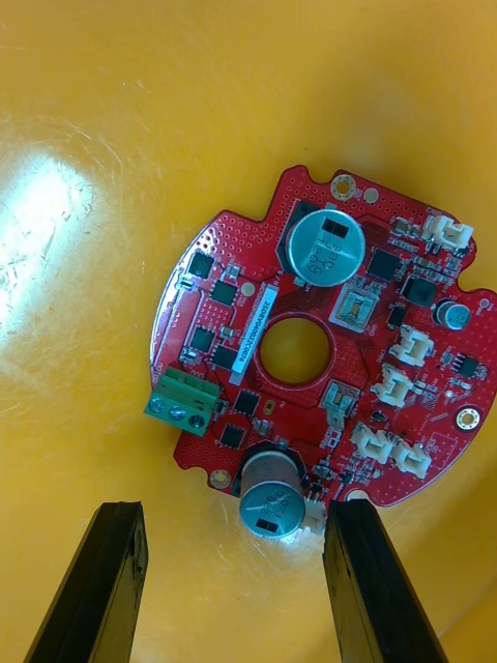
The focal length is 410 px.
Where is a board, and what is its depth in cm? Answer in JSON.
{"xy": [229, 312], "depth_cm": 10.4}
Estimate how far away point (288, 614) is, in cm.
14.1
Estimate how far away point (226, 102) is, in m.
0.10
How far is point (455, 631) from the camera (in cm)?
14.9
